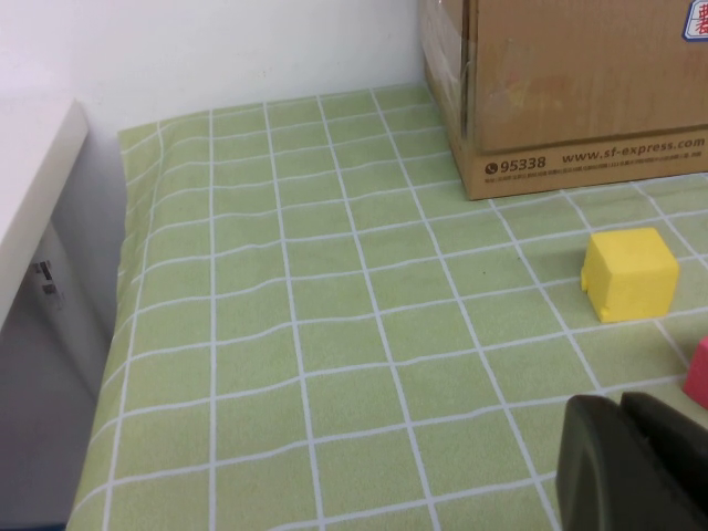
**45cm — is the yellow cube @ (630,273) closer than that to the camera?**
yep

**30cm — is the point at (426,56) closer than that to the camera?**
nope

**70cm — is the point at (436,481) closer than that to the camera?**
yep

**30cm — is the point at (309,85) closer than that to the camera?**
nope

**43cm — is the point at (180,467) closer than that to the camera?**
yep

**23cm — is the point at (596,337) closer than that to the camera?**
nope

